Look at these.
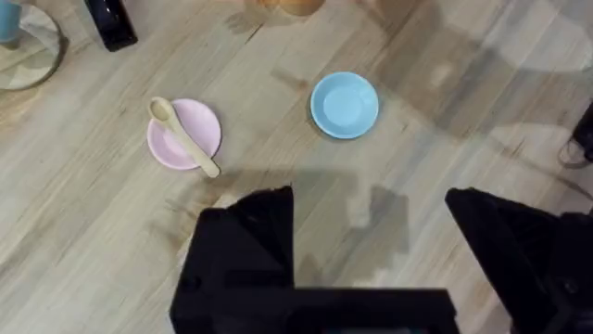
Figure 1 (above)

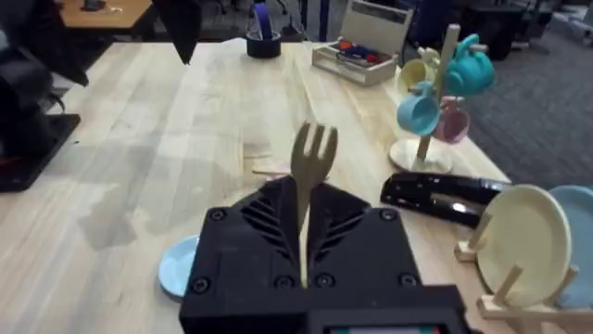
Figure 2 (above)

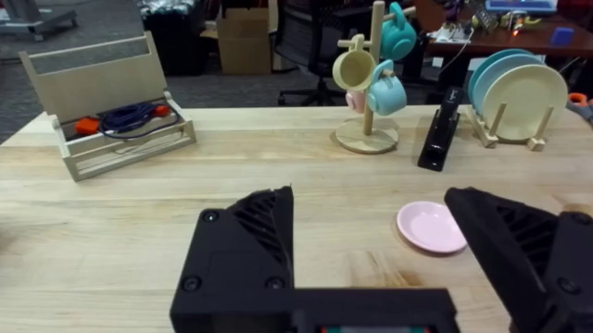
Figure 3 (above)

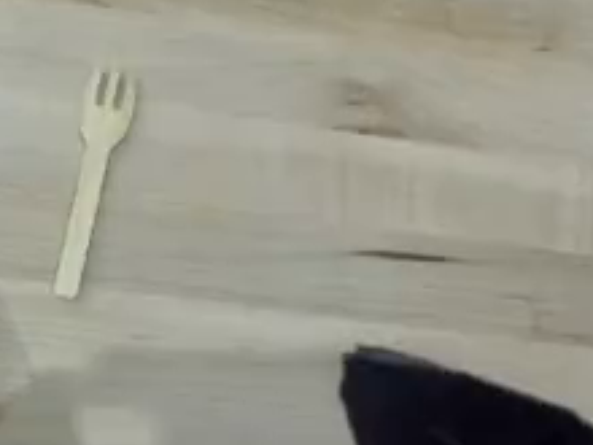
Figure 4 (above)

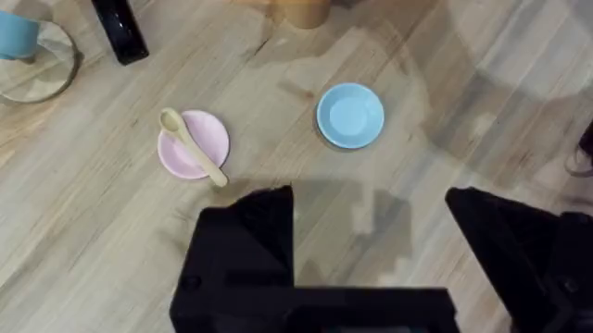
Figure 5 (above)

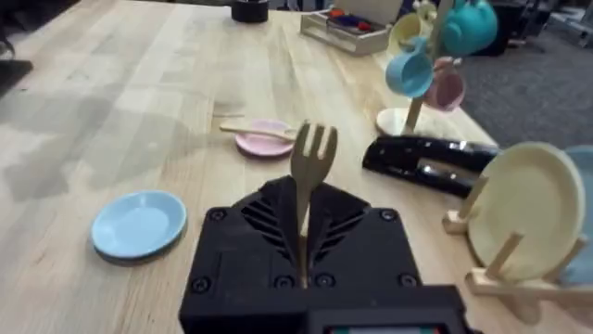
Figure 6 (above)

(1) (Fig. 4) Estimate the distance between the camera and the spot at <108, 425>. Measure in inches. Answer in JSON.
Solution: {"answer_in": 17.6}
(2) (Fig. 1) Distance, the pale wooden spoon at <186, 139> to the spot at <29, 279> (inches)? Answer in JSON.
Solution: {"answer_in": 8.6}
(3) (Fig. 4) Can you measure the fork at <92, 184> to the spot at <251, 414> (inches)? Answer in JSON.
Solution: {"answer_in": 5.2}
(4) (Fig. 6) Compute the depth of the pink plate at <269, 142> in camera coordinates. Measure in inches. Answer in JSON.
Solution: {"answer_in": 17.0}
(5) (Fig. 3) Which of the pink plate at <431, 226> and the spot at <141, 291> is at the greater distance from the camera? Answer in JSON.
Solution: {"answer": "pink plate at <431, 226>"}
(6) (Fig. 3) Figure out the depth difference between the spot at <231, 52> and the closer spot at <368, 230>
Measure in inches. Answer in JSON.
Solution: {"answer_in": 104.0}
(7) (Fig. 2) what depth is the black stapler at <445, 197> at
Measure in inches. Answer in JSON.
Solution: {"answer_in": 17.5}
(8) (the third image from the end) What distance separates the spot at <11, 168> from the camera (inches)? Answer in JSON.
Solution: {"answer_in": 17.9}
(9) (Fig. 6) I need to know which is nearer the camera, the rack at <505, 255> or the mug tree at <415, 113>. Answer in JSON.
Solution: {"answer": "rack"}
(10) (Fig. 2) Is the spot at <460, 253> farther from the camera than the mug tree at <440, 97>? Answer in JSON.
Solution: {"answer": false}
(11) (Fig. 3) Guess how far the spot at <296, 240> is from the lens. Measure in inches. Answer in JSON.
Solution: {"answer_in": 15.2}
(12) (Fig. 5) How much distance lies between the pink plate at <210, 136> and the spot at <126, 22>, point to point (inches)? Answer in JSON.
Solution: {"answer_in": 6.2}
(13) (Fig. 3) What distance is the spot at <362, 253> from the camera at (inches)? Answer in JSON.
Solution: {"answer_in": 14.5}
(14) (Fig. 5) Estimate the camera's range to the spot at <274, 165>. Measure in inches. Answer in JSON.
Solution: {"answer_in": 15.5}
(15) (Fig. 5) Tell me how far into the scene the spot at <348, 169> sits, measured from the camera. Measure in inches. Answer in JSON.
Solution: {"answer_in": 15.6}
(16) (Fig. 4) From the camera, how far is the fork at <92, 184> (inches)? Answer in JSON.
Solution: {"answer_in": 18.1}
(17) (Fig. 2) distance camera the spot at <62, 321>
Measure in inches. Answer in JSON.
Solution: {"answer_in": 12.5}
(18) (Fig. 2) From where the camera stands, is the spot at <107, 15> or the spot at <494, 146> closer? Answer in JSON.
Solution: {"answer": "spot at <107, 15>"}
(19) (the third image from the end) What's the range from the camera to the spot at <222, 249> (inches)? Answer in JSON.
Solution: {"answer_in": 18.8}
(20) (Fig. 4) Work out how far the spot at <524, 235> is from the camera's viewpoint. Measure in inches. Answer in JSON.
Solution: {"answer_in": 20.4}
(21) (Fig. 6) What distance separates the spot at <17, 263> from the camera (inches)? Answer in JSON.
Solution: {"answer_in": 10.8}
